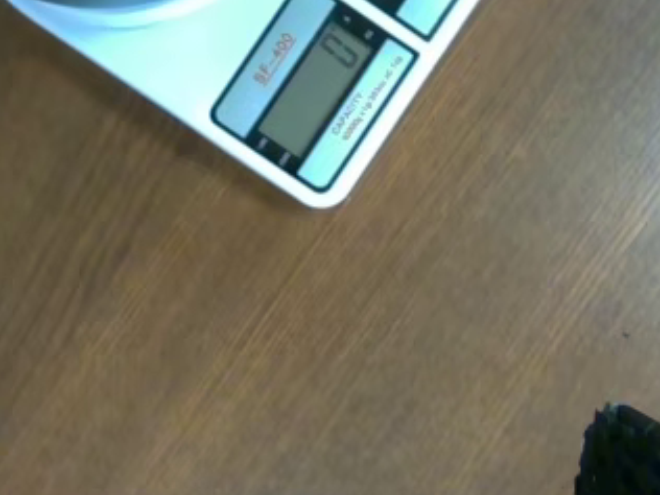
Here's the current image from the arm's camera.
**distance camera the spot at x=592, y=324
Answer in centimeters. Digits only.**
28.2

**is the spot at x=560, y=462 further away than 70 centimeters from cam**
No

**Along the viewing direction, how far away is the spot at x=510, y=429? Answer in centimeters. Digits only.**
28.2

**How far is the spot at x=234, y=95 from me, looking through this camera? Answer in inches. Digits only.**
10.3

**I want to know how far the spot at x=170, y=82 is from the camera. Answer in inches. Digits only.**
10.2

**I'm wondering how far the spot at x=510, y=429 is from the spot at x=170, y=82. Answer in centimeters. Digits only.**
19.3

